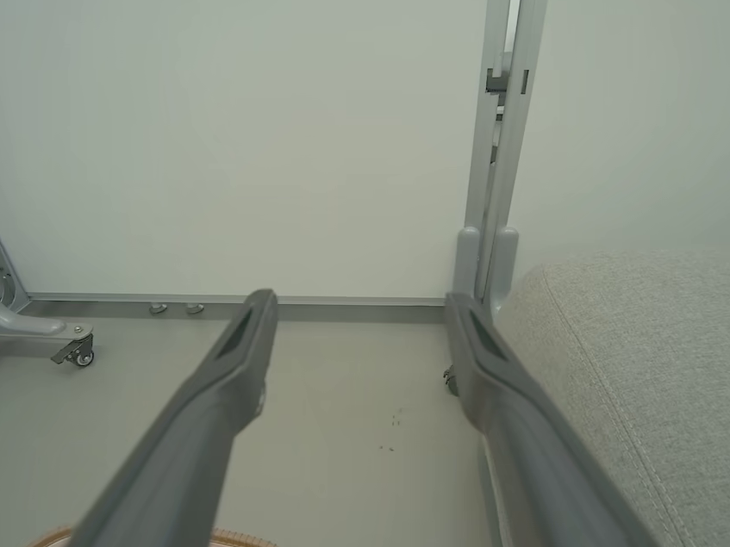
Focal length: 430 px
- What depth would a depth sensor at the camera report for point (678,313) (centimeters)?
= 35.3
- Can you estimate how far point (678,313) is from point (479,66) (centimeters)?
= 46.0
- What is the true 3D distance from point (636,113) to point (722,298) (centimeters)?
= 41.9
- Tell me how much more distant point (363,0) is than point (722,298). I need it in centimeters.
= 24.1
